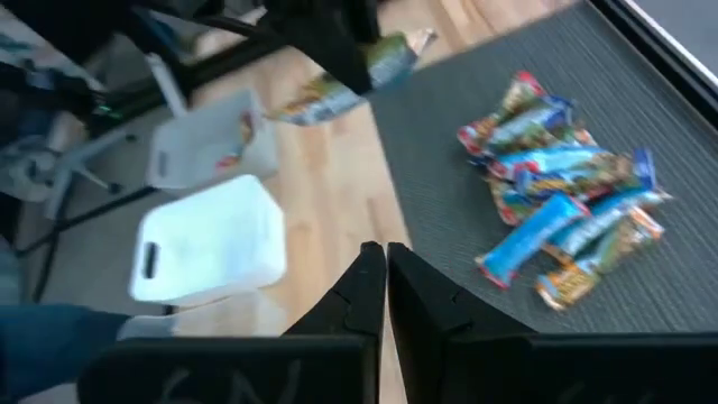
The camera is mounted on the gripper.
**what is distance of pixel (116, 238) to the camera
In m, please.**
1.924m

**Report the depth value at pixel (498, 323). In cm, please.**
6.0cm

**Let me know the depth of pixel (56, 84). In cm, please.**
75.9cm

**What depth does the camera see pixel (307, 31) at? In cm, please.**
22.1cm

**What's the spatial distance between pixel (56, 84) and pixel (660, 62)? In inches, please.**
41.5in

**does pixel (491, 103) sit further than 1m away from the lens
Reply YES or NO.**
NO

